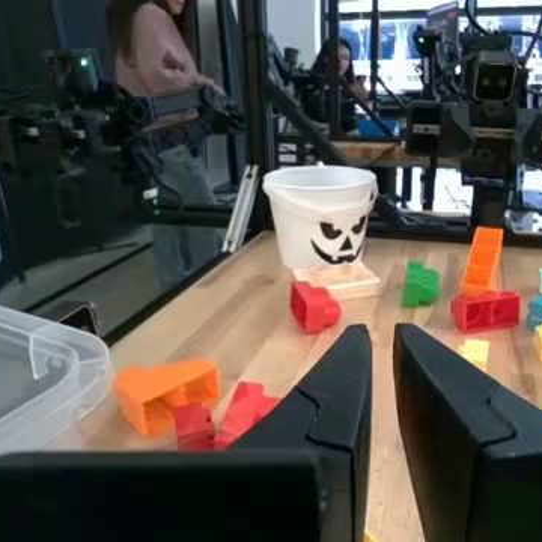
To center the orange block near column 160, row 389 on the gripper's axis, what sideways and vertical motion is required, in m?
Move 0.143 metres to the left and 0.149 metres down.
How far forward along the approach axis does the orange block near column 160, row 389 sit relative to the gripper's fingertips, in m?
The orange block near column 160, row 389 is 0.202 metres ahead.
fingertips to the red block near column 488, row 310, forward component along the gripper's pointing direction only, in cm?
Roughly 34.7 centimetres ahead of the tips.
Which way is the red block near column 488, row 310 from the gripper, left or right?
It's right for the red block near column 488, row 310.
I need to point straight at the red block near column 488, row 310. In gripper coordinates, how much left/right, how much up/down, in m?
The sideways and vertical offset from the gripper's axis to the red block near column 488, row 310 is 0.132 metres to the right and 0.156 metres down.
